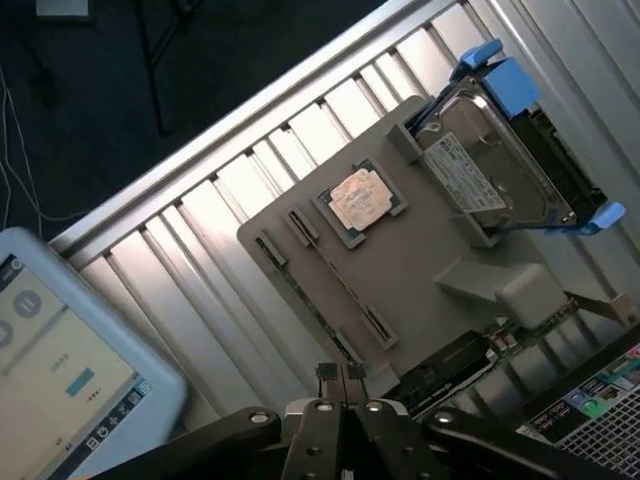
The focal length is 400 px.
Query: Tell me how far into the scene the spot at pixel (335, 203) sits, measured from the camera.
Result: 34 centimeters, roughly.
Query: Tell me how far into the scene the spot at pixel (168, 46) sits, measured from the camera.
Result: 115 centimeters, roughly.
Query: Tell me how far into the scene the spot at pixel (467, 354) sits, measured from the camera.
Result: 30 centimeters, roughly.
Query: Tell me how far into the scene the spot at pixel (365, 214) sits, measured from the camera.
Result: 34 centimeters, roughly.
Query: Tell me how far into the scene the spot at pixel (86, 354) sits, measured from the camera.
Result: 33 centimeters, roughly.
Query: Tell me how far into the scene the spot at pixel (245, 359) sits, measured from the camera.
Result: 36 centimeters, roughly.
